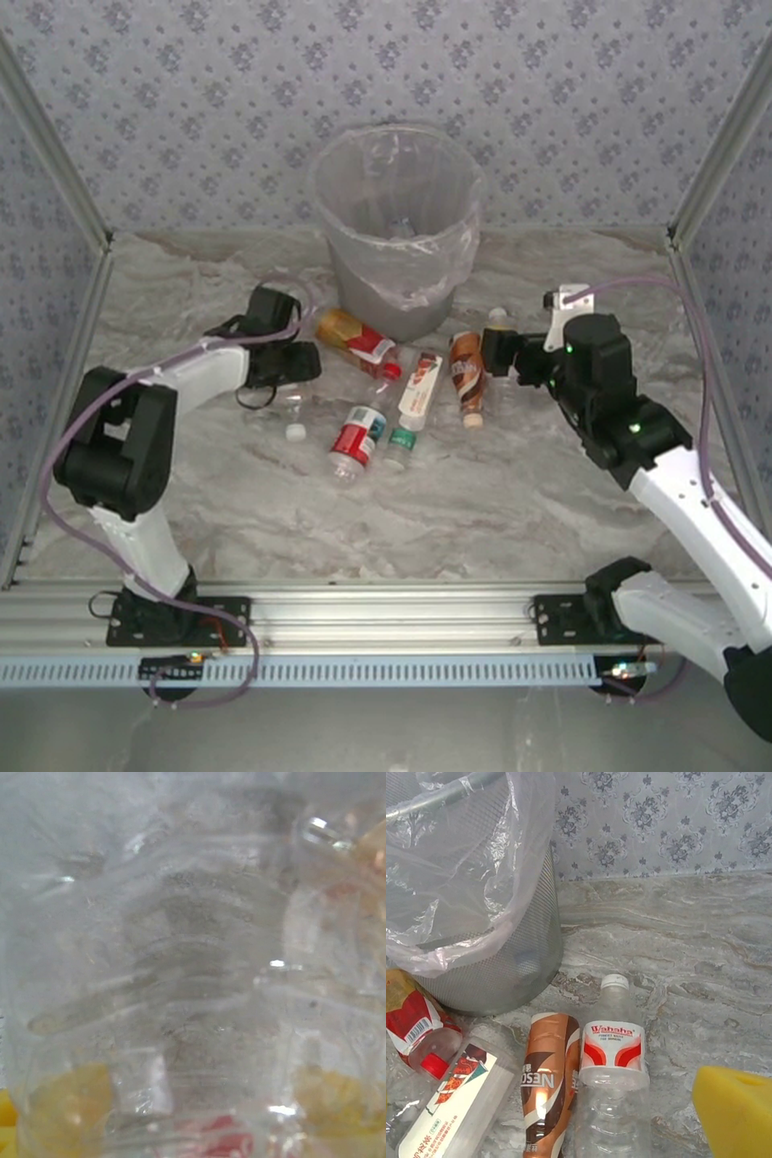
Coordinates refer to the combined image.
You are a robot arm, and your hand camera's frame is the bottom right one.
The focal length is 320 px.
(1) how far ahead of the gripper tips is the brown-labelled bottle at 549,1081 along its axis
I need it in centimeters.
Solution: 15 cm.
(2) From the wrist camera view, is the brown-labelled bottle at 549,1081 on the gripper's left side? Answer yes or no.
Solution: No.
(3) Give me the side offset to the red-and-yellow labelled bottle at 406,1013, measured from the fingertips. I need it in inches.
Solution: 6 in to the left.
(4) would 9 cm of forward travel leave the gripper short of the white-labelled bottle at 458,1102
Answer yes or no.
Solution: Yes.
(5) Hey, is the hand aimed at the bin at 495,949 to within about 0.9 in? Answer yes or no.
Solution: No.
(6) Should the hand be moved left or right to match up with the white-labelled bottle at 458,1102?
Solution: Left.
